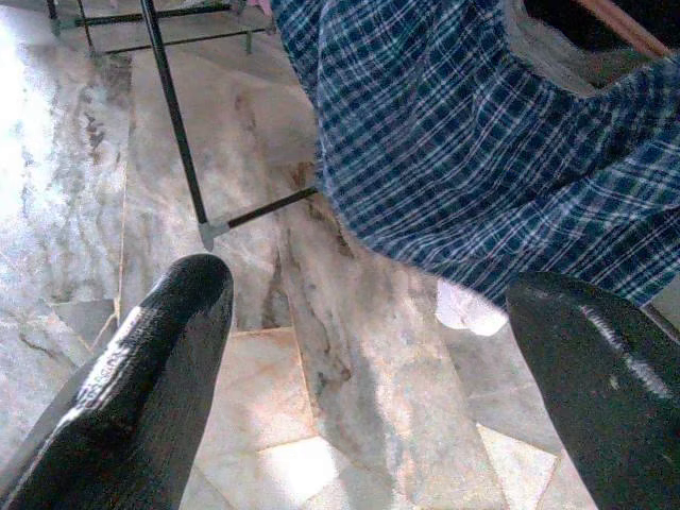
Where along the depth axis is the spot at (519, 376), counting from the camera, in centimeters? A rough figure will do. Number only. 90
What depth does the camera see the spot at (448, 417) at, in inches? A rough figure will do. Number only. 32
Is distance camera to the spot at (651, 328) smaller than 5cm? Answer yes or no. No
